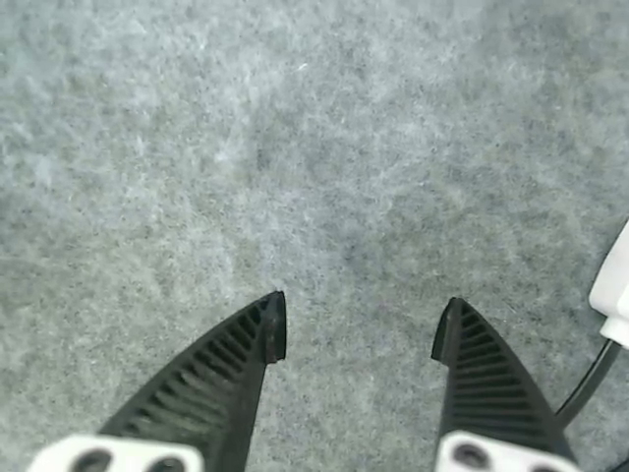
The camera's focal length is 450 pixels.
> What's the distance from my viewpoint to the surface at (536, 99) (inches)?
Close to 6.4 in.
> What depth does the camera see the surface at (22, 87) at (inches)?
The depth is 6.2 in.
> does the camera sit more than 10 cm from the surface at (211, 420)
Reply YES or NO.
NO.
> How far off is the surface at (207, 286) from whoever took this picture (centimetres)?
Roughly 16.3 cm.
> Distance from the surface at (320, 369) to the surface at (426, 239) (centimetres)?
Close to 6.2 cm.
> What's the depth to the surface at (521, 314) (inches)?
Estimated at 6.6 in.
